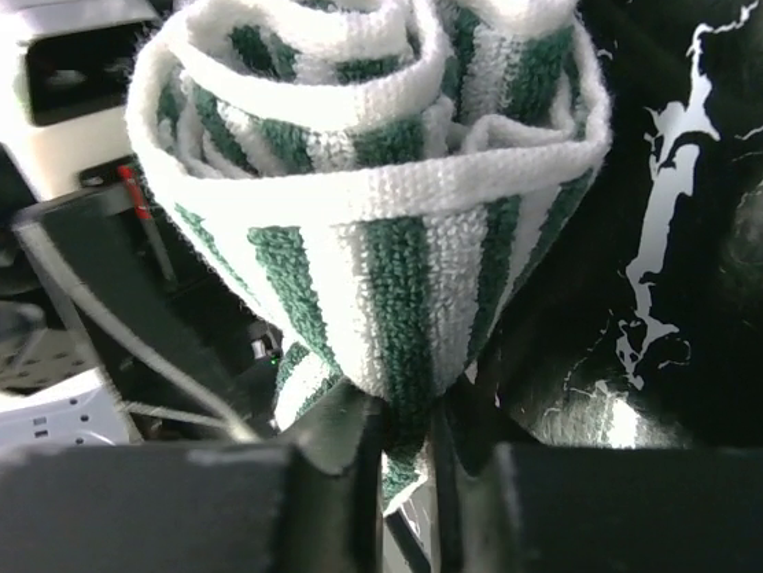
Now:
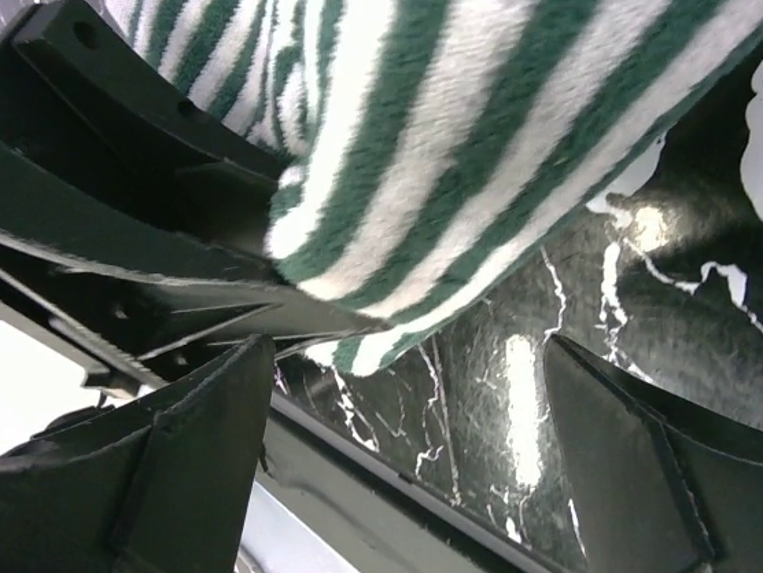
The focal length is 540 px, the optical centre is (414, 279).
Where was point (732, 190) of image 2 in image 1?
moved
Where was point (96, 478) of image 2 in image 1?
on the gripper
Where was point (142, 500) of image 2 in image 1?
on the gripper
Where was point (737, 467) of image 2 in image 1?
on the gripper
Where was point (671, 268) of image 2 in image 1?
moved
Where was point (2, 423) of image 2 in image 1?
hidden
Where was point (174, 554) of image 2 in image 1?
on the gripper
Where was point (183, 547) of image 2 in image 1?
on the gripper
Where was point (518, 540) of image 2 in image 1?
out of view
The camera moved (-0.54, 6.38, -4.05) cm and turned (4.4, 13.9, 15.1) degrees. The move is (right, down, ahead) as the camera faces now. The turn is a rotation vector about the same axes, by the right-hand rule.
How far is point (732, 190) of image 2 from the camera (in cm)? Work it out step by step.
In image 1: it moved, so can't triangulate
Depth ≈ 12.2 cm
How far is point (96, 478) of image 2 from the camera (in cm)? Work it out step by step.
In image 1: it moves with the camera, so can't triangulate
Depth ≈ 6.5 cm
